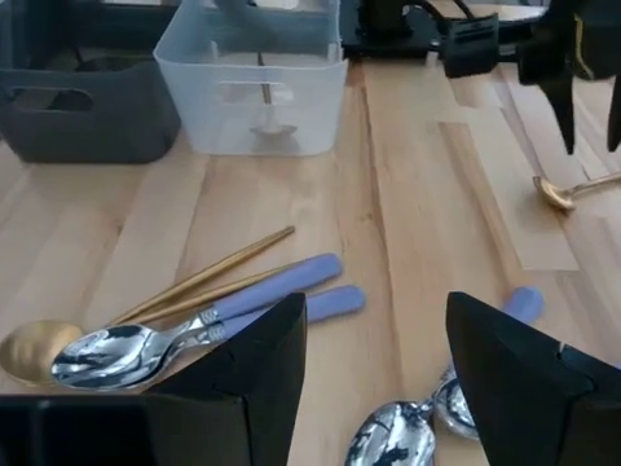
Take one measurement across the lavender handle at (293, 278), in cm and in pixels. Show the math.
Actual size ≈ 8.4 cm
Endpoints: (213, 312), (339, 260)
Apparent size = √((339 − 213)² + (312 − 260)²) = 136 px
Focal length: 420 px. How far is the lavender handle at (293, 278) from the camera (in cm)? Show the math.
Distance from the camera = focal length × actual size ÷ apparent size = 420 × 8.4 ÷ 136 = 25.9 cm
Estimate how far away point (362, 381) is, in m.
0.228
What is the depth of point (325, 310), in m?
0.251
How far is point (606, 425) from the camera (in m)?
0.053
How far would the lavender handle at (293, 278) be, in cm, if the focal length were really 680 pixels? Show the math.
Distance from the camera = focal length × actual size ÷ apparent size = 680 × 8.4 ÷ 136 = 42.0 cm
